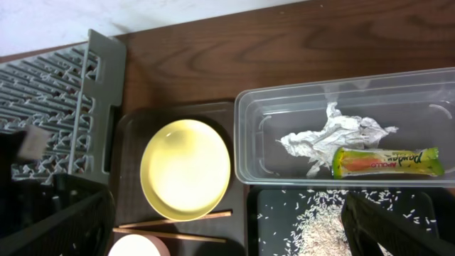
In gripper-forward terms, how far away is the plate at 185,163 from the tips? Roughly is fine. Around 31 cm
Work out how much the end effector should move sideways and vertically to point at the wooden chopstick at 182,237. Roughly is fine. 8 cm to the left, 29 cm down
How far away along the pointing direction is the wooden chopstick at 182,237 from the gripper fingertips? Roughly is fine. Around 23 cm
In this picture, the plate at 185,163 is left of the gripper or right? Left
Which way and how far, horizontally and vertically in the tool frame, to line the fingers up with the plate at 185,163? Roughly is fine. 8 cm to the left, 18 cm down
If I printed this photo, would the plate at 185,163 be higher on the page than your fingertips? Yes
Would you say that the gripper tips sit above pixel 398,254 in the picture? Yes
